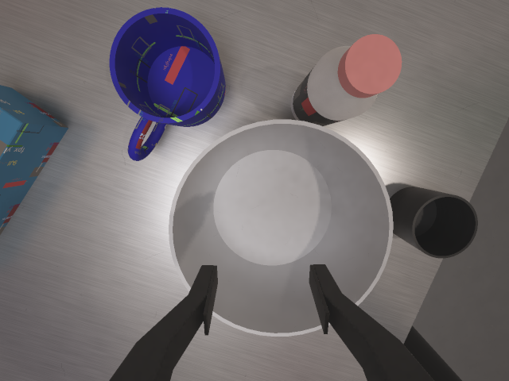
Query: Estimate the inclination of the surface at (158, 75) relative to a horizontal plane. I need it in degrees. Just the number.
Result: 0
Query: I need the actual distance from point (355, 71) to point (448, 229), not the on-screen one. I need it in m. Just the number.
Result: 0.222
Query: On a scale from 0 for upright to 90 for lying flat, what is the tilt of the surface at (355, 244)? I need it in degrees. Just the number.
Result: 11
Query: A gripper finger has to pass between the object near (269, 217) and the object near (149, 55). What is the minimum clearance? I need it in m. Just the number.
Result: 0.027
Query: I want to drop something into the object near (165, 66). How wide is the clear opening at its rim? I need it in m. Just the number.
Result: 0.075
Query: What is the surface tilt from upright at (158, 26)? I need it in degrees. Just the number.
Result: 1
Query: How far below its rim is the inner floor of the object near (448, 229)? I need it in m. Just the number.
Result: 0.054
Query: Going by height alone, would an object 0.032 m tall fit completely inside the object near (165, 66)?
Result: yep
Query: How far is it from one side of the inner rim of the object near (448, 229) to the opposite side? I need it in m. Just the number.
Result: 0.055
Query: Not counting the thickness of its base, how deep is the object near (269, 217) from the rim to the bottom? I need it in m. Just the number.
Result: 0.087
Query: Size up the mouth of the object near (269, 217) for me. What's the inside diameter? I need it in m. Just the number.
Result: 0.162
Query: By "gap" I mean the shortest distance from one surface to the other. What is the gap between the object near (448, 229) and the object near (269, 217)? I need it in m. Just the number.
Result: 0.039
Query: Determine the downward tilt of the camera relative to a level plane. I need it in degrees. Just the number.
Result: 81
